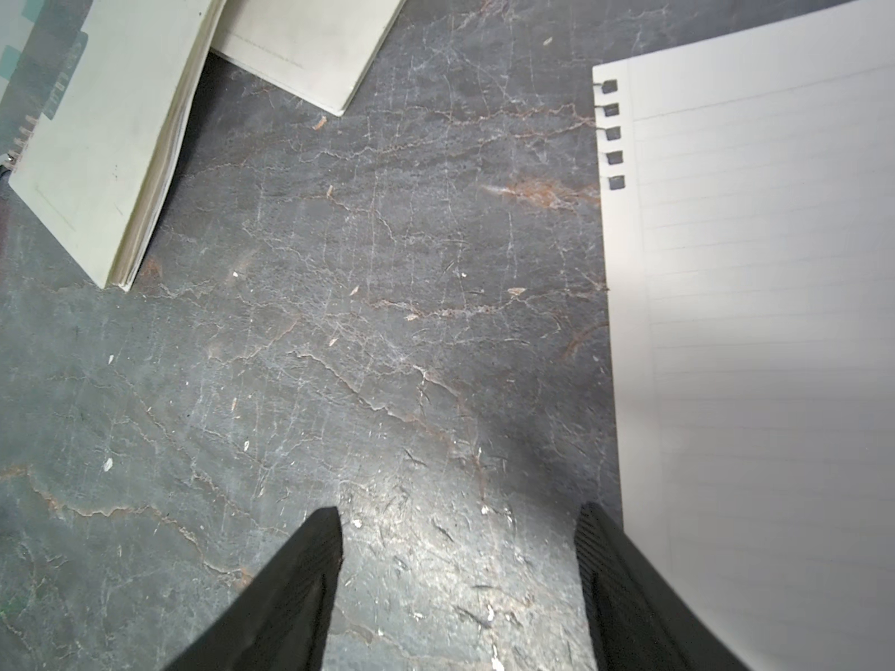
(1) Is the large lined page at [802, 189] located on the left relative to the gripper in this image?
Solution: no
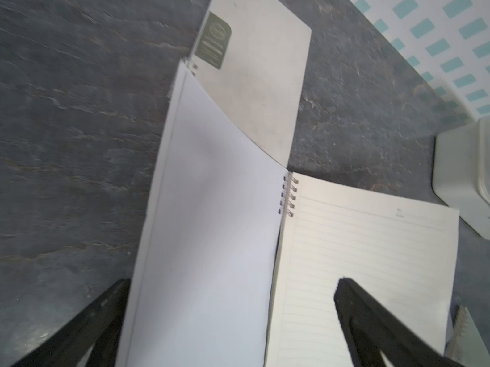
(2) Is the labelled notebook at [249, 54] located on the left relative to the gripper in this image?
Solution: no
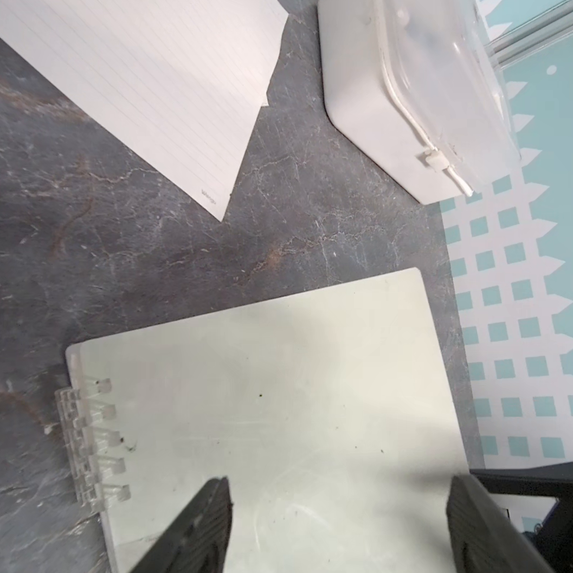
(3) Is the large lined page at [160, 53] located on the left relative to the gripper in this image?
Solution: yes
